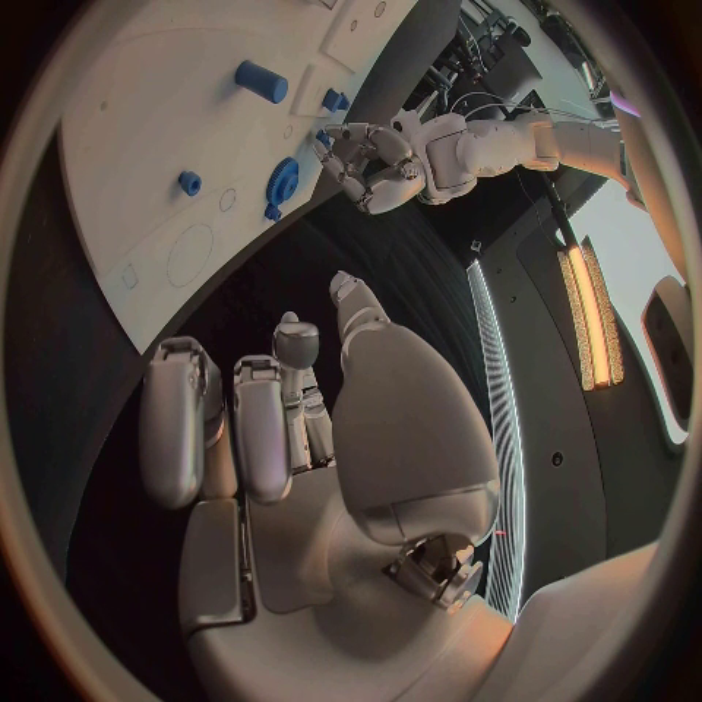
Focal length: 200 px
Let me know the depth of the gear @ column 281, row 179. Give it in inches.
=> 8.5 in.
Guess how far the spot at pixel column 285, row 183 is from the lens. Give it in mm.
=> 225 mm.
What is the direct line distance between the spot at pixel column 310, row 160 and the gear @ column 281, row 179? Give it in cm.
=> 8.5 cm.
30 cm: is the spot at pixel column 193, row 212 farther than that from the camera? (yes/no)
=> No.
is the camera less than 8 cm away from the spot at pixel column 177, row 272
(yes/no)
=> No.
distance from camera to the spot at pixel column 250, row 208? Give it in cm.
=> 21.6 cm.
